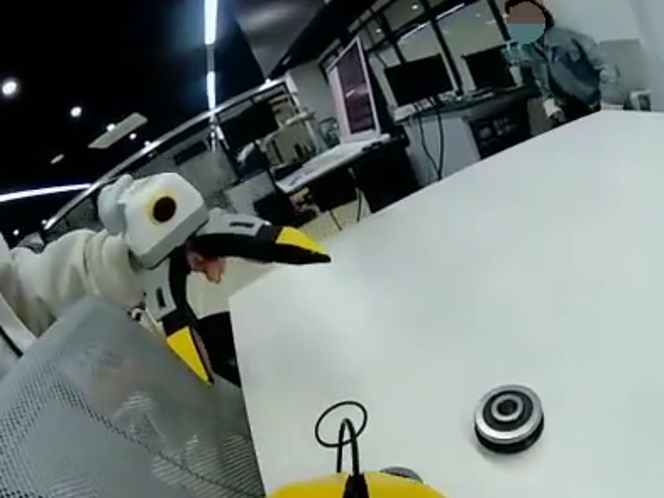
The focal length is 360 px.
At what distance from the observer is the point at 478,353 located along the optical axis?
253 mm

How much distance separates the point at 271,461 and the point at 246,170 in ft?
13.15

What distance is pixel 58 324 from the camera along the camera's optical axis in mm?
242

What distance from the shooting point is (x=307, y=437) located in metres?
0.25

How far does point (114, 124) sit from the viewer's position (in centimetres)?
410.5

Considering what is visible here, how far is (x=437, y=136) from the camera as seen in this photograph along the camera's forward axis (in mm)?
2204

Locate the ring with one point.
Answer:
(341, 427)

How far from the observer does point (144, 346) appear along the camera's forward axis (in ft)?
0.98

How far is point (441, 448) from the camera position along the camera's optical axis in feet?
0.63

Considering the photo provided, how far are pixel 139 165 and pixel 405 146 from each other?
5.14 metres

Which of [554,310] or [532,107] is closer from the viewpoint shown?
[554,310]

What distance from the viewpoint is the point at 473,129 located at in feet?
6.43

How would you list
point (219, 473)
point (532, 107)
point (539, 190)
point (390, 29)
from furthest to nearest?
point (390, 29) > point (532, 107) > point (539, 190) > point (219, 473)

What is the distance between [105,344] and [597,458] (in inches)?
14.43

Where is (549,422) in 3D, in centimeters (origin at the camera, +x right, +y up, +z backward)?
(13.3, -10.1, -17.0)

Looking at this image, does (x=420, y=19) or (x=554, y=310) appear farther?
(x=420, y=19)

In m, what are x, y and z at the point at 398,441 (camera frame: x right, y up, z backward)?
(0.045, -0.127, -0.212)

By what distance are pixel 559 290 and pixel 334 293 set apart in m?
0.27
